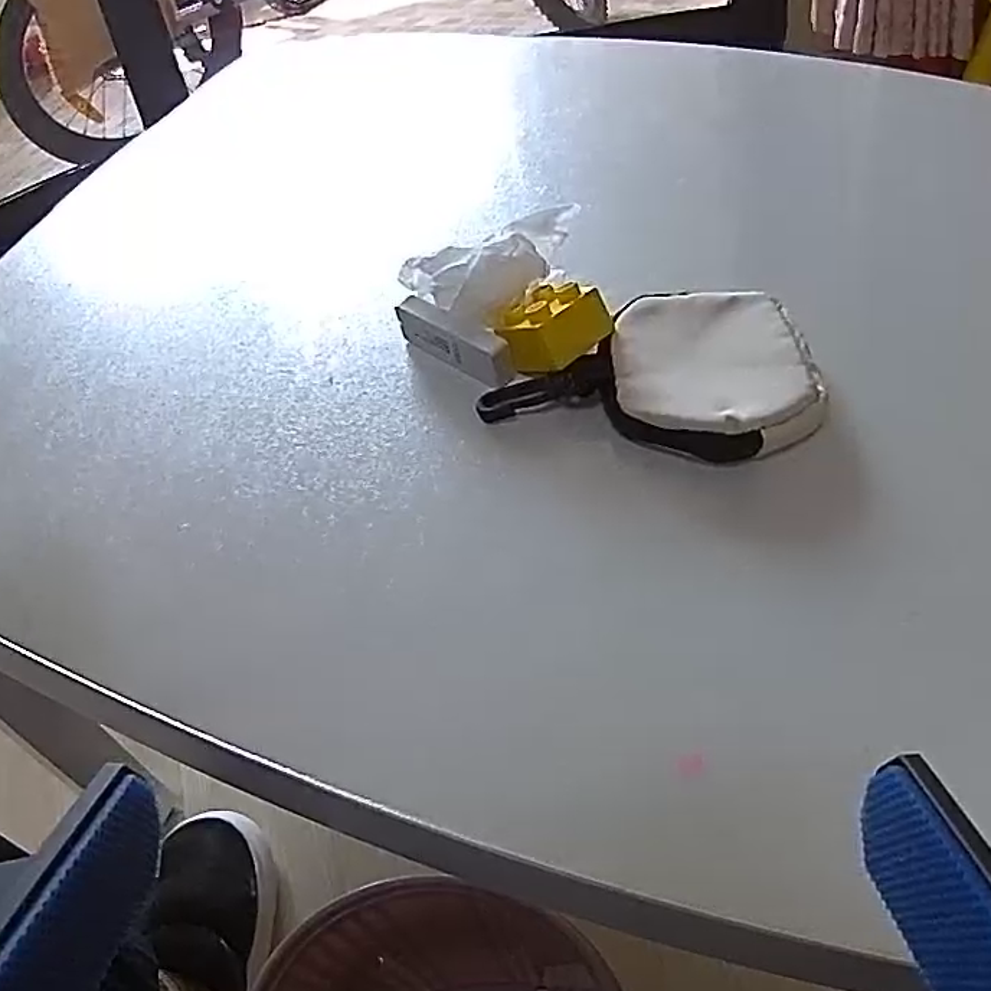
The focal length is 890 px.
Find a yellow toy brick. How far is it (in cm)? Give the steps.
Pixel: (549, 326)
Endpoints: (507, 348), (602, 296)
Size in pixels = √((602 - 507)² + (348 - 296)²) = 108 px
Actual size ≈ 4.1 cm
Depth = focal length × actual size / size in pixels = 890 × 4.1 / 108 = 33.8 cm
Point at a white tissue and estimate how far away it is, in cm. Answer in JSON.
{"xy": [470, 281], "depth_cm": 33.8}
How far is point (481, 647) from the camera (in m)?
0.269
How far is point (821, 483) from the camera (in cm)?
29.0
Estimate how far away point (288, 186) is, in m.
0.480
